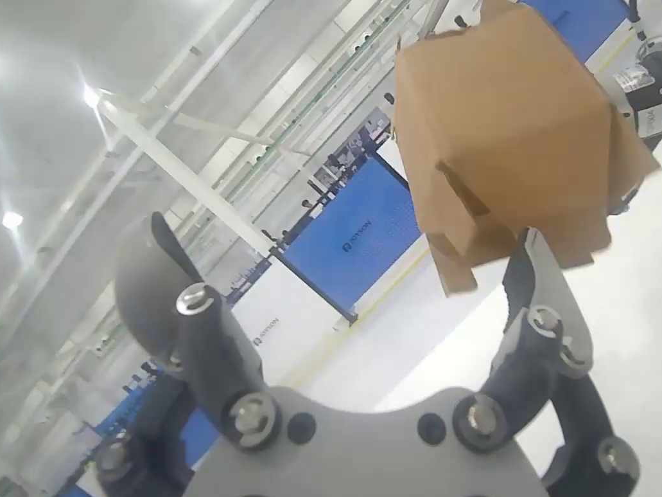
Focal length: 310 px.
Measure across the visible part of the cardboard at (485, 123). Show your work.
Real span ≈ 14.6 cm
Endpoints: (430, 37), (576, 266)
Span in the image = √((576 - 430)² + (266 - 37)²) = 272 px
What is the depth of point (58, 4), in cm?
285.8
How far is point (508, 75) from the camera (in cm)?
15.0
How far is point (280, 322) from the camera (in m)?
3.424
